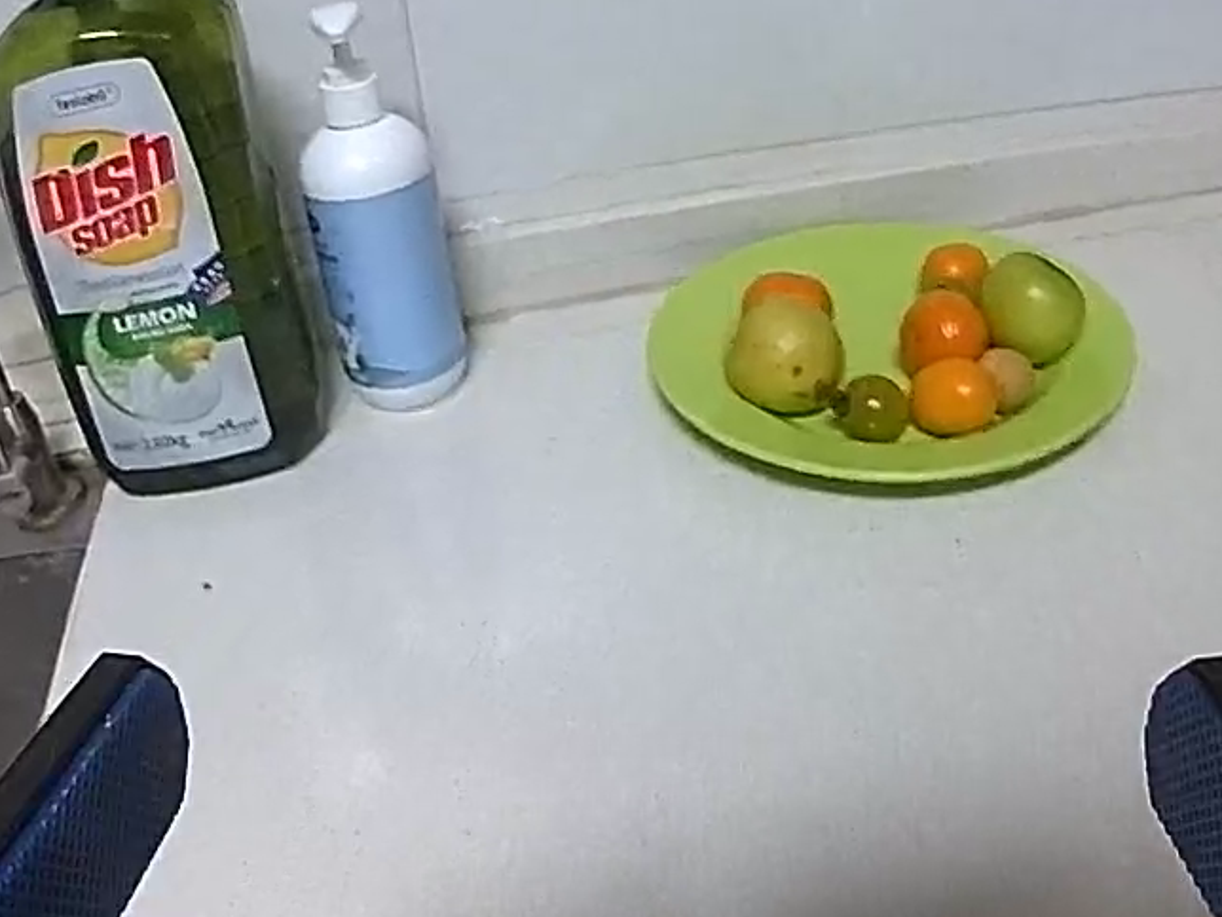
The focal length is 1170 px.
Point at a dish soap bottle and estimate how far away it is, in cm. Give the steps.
Pixel: (369, 179)
Edges: (308, 219), (437, 193)
Apparent size = √((437 - 308)² + (219 - 193)²) = 132 px
Real size ≈ 5.7 cm
Distance = focal length · real size / apparent size = 1170 · 5.7 / 132 = 50.5 cm
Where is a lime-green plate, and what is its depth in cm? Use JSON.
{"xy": [864, 264], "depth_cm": 59.2}
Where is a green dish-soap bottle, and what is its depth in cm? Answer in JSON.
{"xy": [135, 179], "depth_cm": 41.3}
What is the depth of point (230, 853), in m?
0.318
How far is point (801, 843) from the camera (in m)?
0.312
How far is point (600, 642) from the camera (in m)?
0.393
